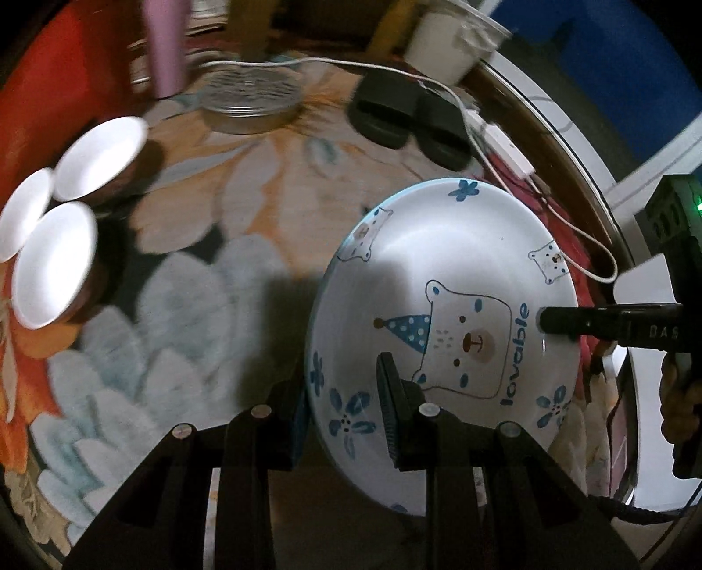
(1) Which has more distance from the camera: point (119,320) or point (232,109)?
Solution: Point (232,109)
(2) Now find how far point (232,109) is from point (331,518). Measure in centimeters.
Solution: About 40.8 cm
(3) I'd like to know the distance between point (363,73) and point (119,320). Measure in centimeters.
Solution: About 55.7 cm
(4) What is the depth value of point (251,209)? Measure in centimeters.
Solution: About 23.4 cm
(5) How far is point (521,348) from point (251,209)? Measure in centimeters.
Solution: About 25.2 cm
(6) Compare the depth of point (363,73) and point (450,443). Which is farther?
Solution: Point (363,73)
